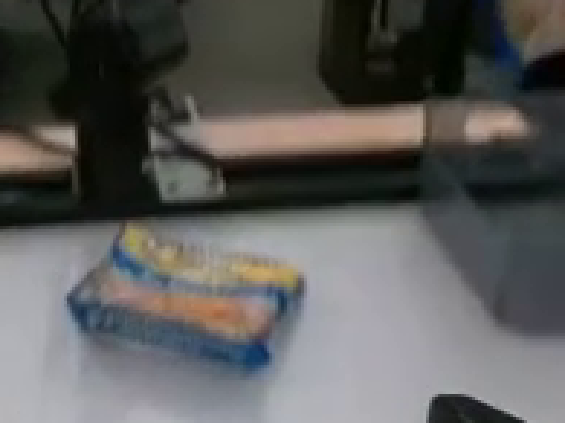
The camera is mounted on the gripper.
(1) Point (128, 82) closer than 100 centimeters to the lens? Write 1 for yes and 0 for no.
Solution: 1
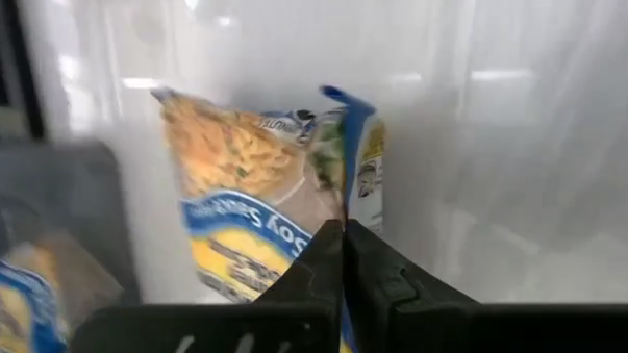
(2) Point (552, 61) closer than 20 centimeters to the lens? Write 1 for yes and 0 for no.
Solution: 1
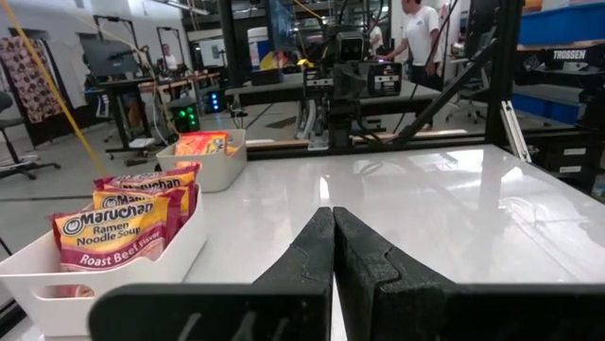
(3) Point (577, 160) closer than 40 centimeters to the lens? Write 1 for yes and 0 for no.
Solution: 0
